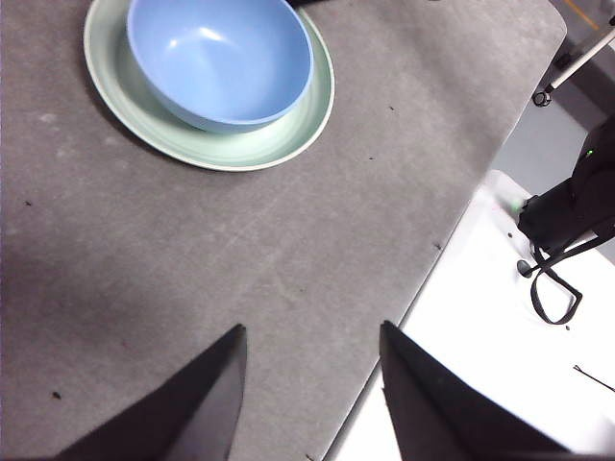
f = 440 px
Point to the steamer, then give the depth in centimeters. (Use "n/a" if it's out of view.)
n/a
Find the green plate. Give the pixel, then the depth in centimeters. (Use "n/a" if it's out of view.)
(x=289, y=134), 39 cm
